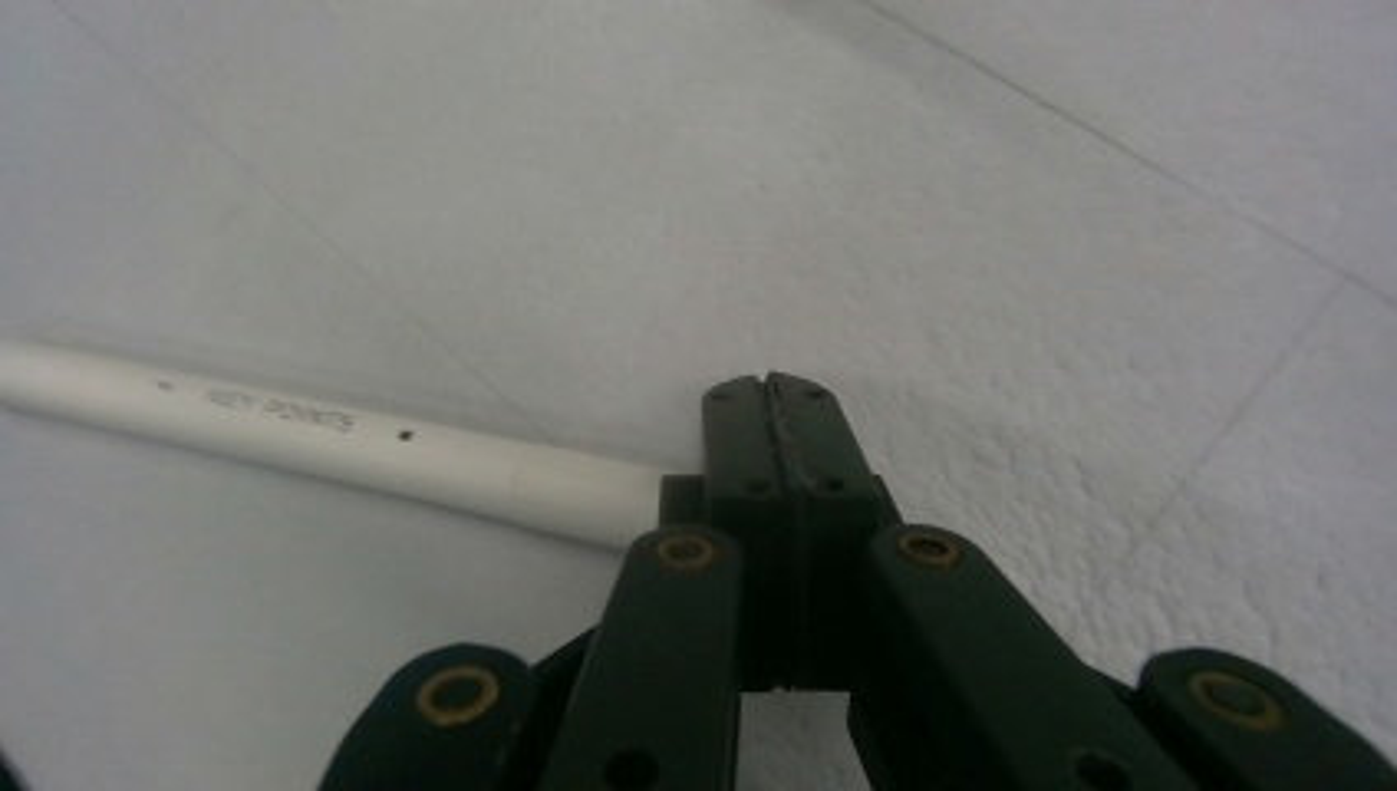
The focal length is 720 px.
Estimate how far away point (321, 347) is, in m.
0.130
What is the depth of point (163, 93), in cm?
14.5
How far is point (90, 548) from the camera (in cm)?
13.1
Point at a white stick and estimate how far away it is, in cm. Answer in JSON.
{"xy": [578, 496], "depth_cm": 10.9}
